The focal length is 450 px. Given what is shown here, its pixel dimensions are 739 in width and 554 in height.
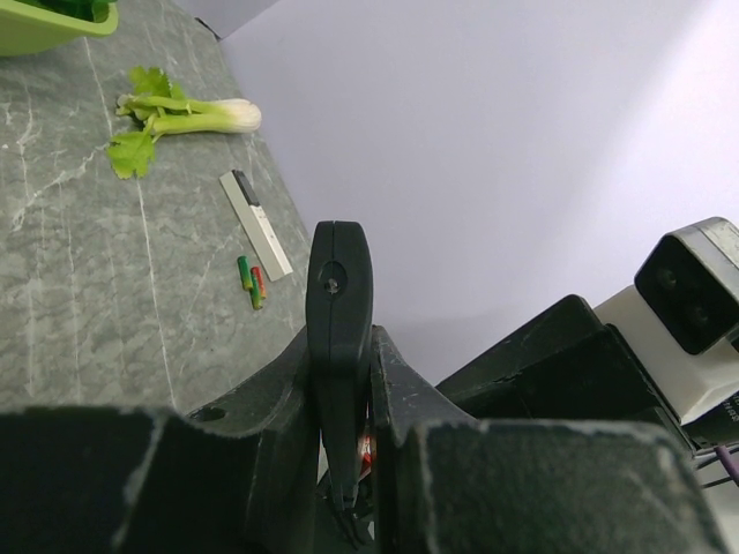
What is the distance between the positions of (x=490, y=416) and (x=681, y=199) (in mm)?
700

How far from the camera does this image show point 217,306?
0.457m

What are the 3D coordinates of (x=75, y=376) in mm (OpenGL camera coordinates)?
(-185, -61, -283)

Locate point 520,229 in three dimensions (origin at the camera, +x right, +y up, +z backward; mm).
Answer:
(260, 87, -771)

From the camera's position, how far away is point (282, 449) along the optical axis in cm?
6.7

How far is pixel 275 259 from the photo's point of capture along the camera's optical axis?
58.4 cm

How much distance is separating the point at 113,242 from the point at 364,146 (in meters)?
0.537

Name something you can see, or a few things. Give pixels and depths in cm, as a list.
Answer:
- remote control (337,289): 9.3 cm

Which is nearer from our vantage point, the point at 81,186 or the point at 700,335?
the point at 700,335

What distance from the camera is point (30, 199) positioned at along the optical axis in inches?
12.20

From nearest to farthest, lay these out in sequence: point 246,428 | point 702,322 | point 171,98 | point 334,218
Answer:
point 246,428 < point 702,322 < point 171,98 < point 334,218

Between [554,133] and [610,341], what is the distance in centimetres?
64.8

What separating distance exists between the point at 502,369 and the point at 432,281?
2.018 ft

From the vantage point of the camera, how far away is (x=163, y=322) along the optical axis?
0.376 metres

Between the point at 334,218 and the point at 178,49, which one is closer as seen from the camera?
the point at 178,49

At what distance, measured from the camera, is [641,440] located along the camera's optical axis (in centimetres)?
3.3

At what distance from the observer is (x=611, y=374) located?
0.626 ft

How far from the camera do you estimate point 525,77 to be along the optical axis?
747mm
